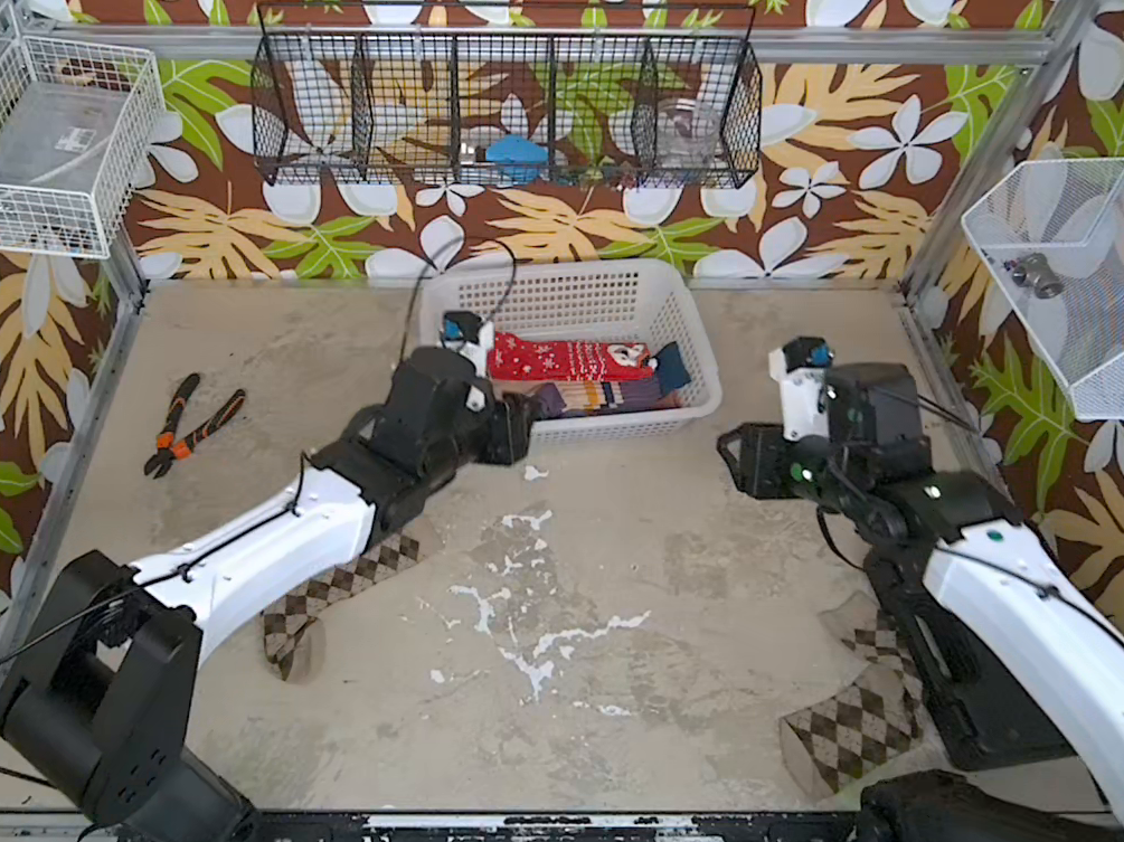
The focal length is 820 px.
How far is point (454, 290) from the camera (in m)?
1.091
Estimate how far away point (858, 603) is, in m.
0.919
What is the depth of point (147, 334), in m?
1.193
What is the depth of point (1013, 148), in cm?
105.0
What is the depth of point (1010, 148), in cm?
105.2
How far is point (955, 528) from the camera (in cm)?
55.0
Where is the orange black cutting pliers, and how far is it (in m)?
(167, 447), 1.034 m
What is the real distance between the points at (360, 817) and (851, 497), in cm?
54.5
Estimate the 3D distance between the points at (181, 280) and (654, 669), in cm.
88.0
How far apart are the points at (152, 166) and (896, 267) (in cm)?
109.3
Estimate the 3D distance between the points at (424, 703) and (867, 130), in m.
0.888
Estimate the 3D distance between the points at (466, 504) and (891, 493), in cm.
52.8
